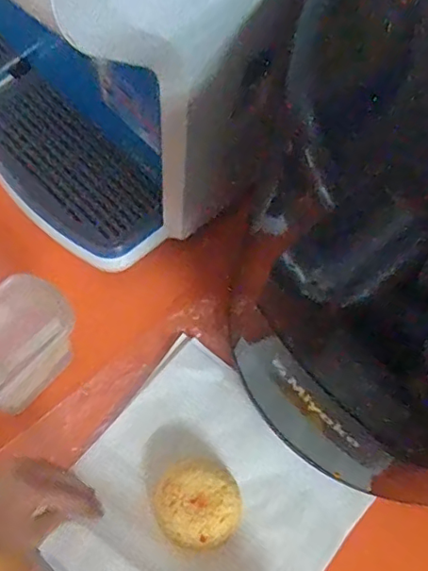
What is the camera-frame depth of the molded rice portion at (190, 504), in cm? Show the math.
Opposite edges: (196, 457), (196, 551)
Physical size across the line of sight ≈ 9.1 cm
Size in pixels = 551 - 457 = 94 px
Focal length ≈ 540 px
Depth = focal length * physical size / size in pixels = 540 * 9.1 / 94 = 52.3 cm
